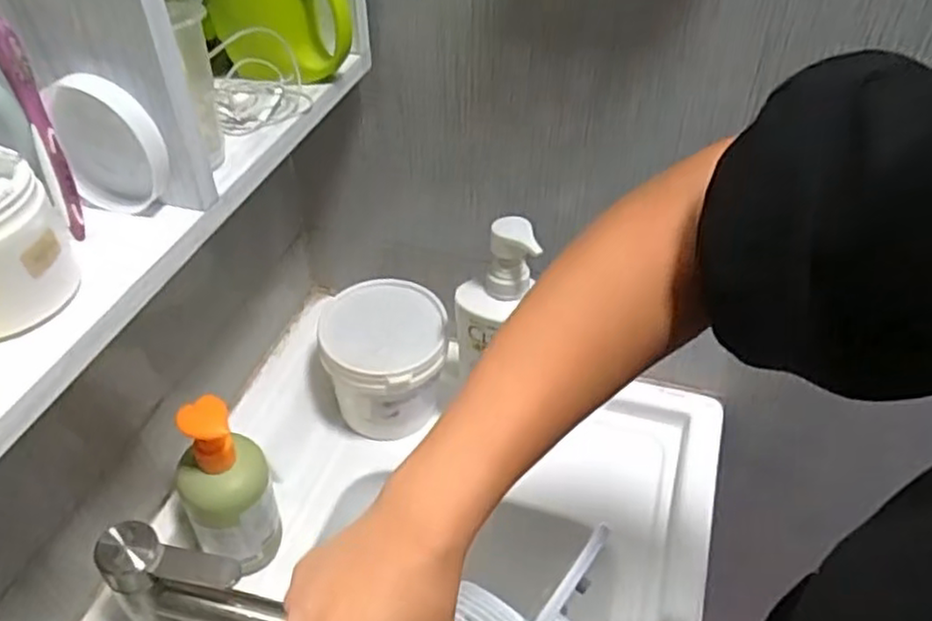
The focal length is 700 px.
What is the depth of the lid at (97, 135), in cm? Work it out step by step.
Opposite edges: (81, 73), (138, 214)
True span ≈ 8.7 cm
Span in pixels = sqrt((138 - 81)^2 + (214 - 73)^2) = 152 px
Depth = focal length * true span / span in pixels = 700 * 8.7 / 152 = 40.1 cm
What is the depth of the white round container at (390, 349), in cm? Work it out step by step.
Opposite edges: (382, 279), (382, 440)
True span ≈ 16.4 cm
Span in pixels = 440 - 279 = 161 px
Depth = focal length * true span / span in pixels = 700 * 16.4 / 161 = 71.3 cm
